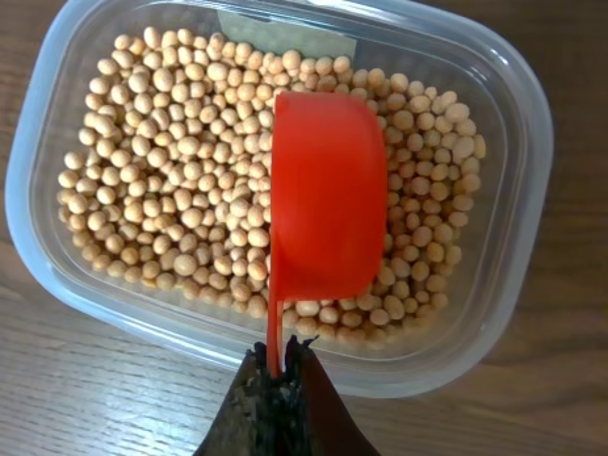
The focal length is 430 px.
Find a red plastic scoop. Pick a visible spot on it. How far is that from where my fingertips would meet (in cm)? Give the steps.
Where the fingertips would meet: pixel (266, 390), depth ~ 9.5 cm
Red plastic scoop: pixel (328, 150), depth ~ 10.4 cm
Ahead = object depth - fingertip depth = 10.4 - 9.5 = 0.9 cm
Right of the fingertips ~ 1.5 cm
Down from the fingertips ~ -5.5 cm
Distance = sqrt(ahead**2 + right**2 + down**2) = sqrt(0.9**2 + 1.5**2 + (-5.5)**2) = 5.8 cm
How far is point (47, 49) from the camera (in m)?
0.135
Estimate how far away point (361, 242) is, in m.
0.104
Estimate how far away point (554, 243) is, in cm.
18.7
